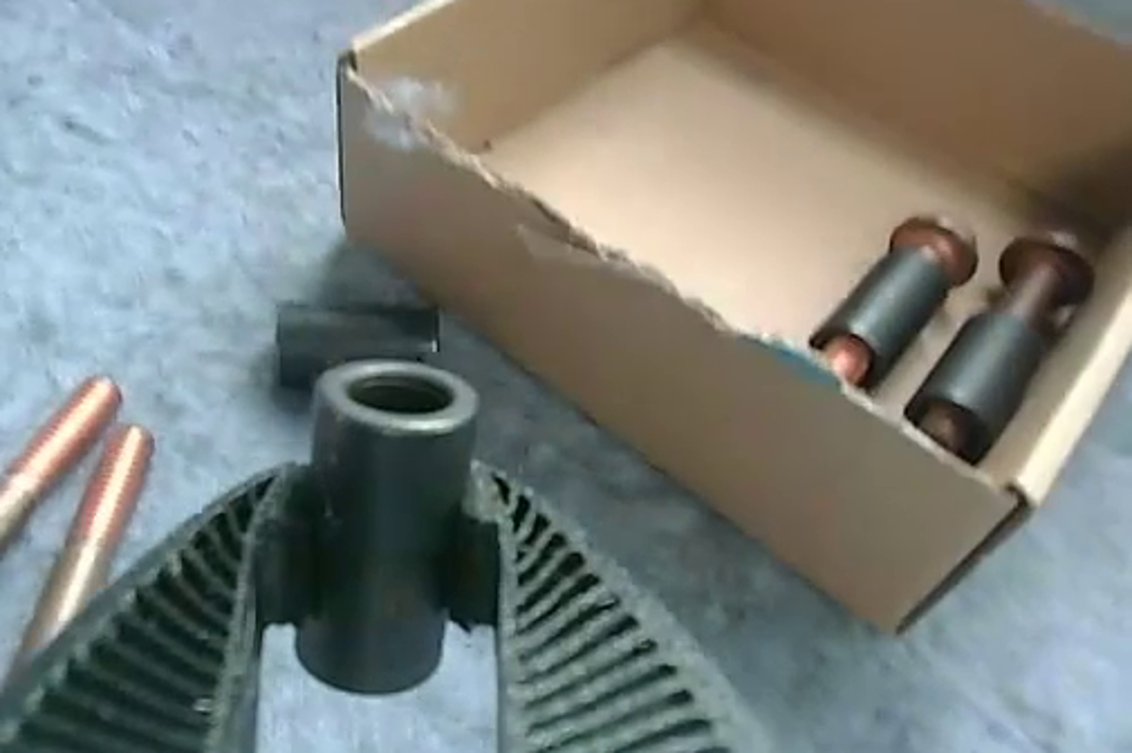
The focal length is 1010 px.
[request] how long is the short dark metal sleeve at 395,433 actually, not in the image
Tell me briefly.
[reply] 3.8 cm, roughly.
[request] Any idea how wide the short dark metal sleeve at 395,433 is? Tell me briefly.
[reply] Looks like 1.6 cm.
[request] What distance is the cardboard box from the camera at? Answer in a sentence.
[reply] I'd say 28.4 cm.
